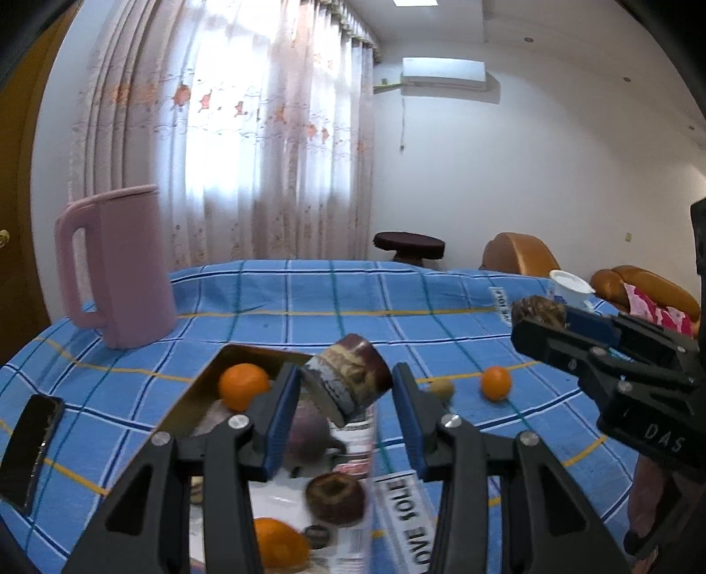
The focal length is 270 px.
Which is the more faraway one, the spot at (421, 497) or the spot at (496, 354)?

the spot at (496, 354)

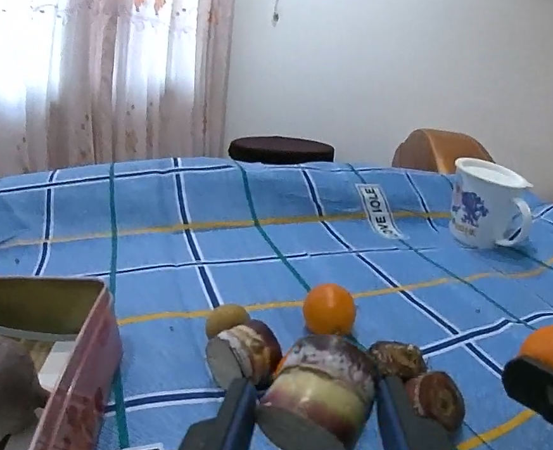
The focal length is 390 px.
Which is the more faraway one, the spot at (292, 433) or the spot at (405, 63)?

the spot at (405, 63)

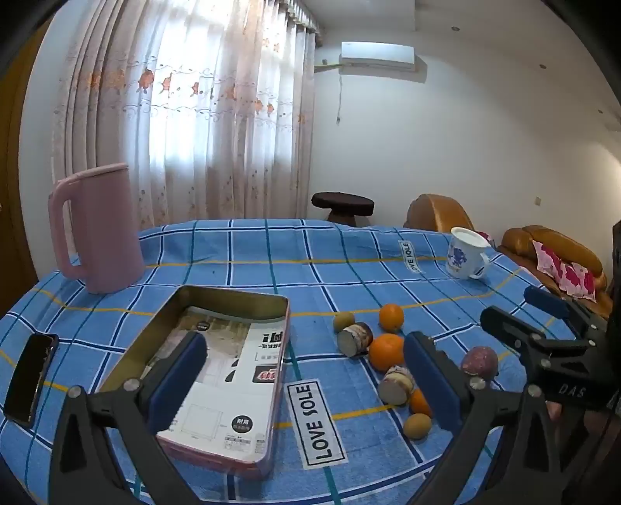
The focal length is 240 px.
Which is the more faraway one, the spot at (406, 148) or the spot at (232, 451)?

the spot at (406, 148)

